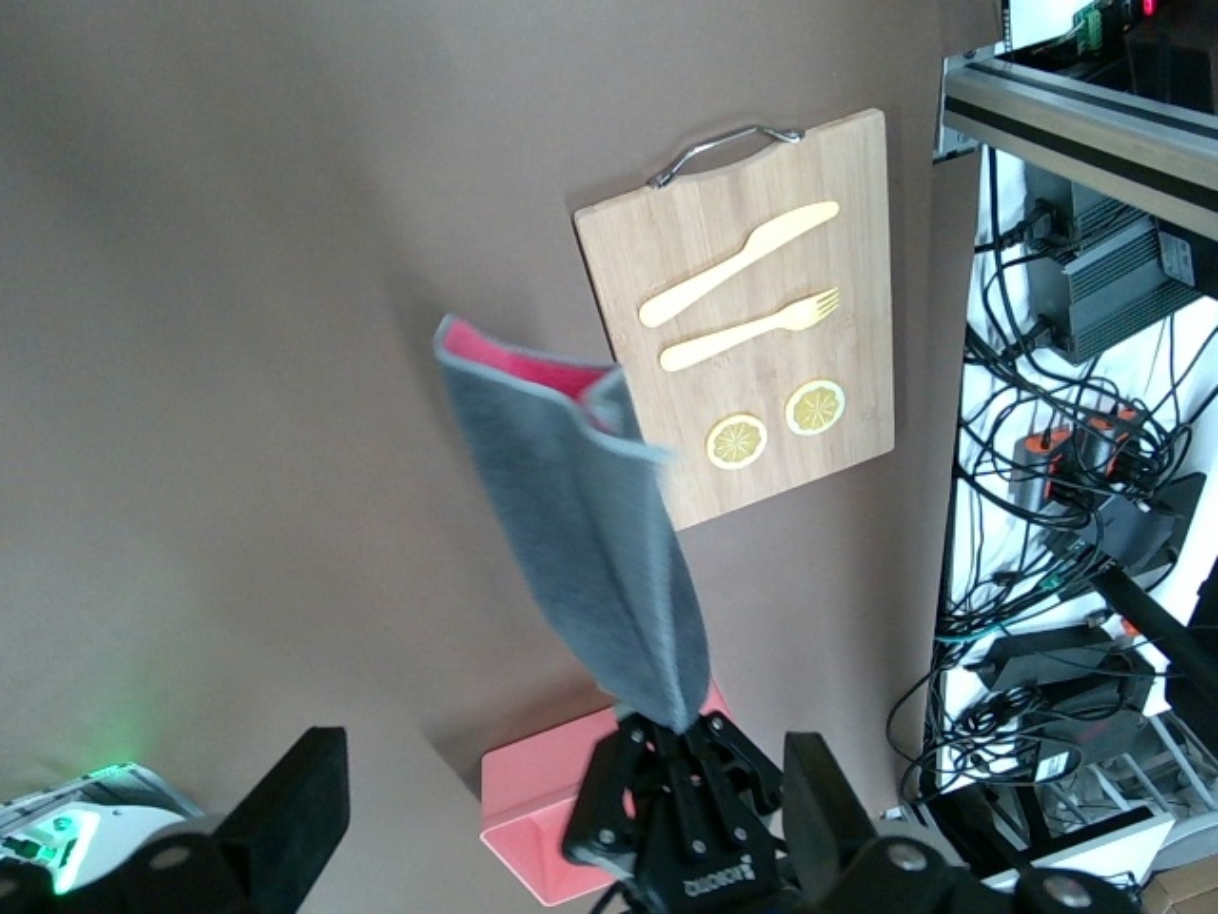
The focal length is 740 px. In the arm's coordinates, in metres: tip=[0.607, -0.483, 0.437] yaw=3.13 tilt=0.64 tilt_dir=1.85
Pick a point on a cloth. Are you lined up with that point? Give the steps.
Cloth: at (581, 524)
Going straight down, the gripper lands at: (495, 369)
Error right in the image ≈ 0.025 m
Error up in the image ≈ -0.061 m
Image right, in the arm's axes = (cos(yaw), sin(yaw)) = (cos(3.13), sin(3.13)) = (-1.000, 0.012)
Image up, in the arm's axes = (-sin(yaw), cos(yaw)) = (-0.012, -1.000)
Move = error right × image right + error up × image up = 0.025 × (-1.000, 0.012) + (-0.061) × (-0.012, -1.000) = (-0.024, 0.061) m
Goal = tip + move = (0.607, -0.483) + (-0.024, 0.061) = (0.583, -0.422) m
Distance to move = √((-0.024)² + 0.061²) = 0.066 m
Lined up (within 0.02 m)? 0.066 ≥ 0.02, so no
